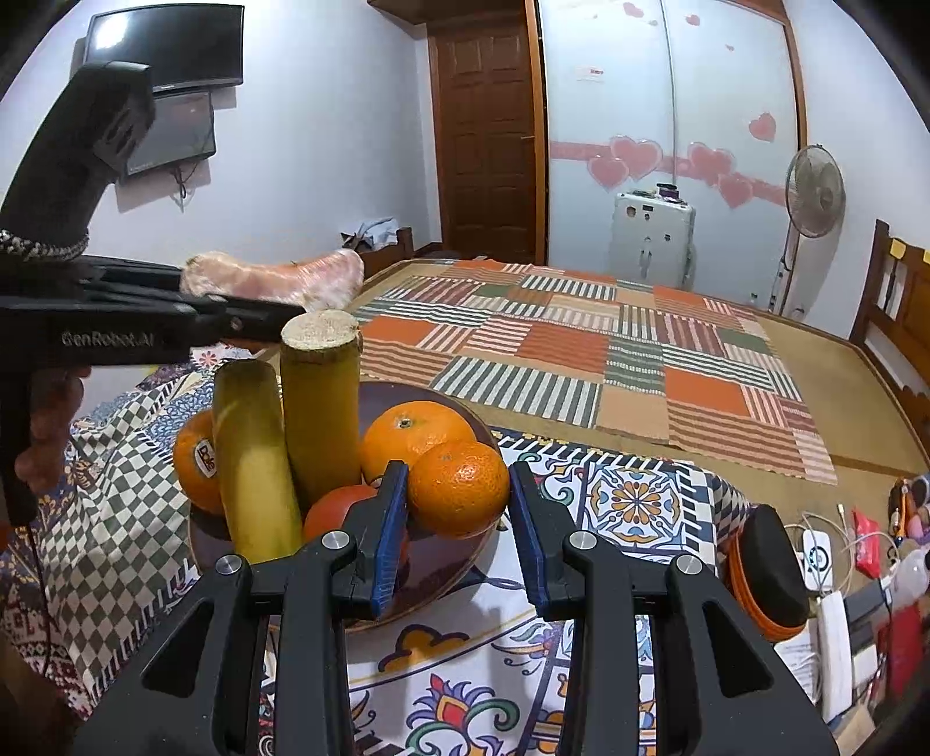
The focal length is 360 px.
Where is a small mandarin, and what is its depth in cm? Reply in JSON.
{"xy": [460, 486], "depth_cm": 10.2}
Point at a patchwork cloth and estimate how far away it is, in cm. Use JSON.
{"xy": [634, 500], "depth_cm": 19.1}
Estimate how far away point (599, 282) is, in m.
1.04
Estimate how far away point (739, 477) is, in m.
0.39
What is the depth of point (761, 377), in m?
0.58
